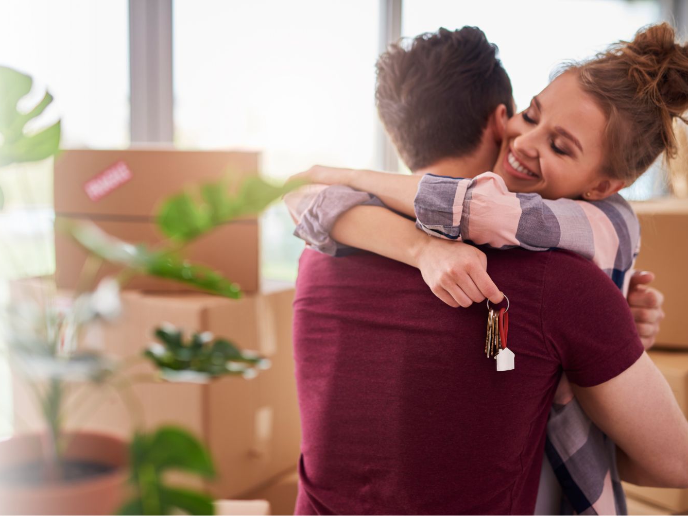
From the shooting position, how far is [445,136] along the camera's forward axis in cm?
101

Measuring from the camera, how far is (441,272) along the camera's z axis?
0.77 m

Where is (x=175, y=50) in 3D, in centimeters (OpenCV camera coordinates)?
(-54, -66, 202)

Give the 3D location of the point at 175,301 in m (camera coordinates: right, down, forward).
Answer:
(-0.38, 0.10, 1.43)

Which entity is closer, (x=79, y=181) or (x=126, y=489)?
(x=126, y=489)

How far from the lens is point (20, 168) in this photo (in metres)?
0.52

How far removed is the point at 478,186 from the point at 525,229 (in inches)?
3.2

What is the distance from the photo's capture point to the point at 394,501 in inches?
33.8

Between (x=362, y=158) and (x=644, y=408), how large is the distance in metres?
2.09

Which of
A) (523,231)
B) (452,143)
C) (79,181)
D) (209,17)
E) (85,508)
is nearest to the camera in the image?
(85,508)

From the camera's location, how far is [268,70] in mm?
2322

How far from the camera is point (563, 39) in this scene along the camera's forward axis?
3.02 meters

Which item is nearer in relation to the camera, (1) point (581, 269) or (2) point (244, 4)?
(1) point (581, 269)

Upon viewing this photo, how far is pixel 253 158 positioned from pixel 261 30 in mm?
1005

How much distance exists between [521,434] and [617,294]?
22 centimetres

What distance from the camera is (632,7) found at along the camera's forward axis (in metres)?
3.38

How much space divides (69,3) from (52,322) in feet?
5.68

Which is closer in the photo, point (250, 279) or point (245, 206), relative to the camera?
point (245, 206)

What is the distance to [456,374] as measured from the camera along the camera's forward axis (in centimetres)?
81

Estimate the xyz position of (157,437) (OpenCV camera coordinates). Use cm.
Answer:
(-11, 11, 38)

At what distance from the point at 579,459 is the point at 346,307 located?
397mm

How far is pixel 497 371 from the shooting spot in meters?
0.81

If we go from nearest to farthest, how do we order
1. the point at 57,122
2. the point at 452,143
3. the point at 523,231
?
1. the point at 57,122
2. the point at 523,231
3. the point at 452,143
